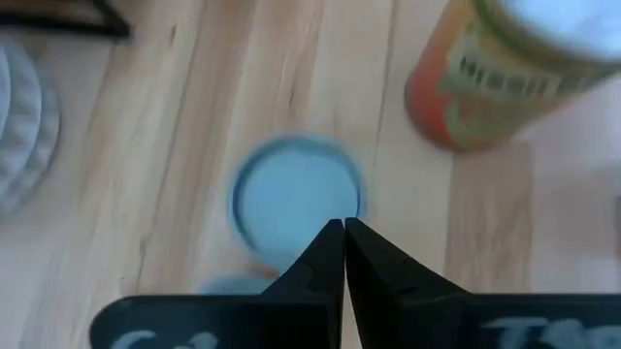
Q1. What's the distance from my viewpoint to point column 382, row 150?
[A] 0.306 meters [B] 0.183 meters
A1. B

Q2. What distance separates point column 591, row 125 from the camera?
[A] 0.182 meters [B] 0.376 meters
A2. A

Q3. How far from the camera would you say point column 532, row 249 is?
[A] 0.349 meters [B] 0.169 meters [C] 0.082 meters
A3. B

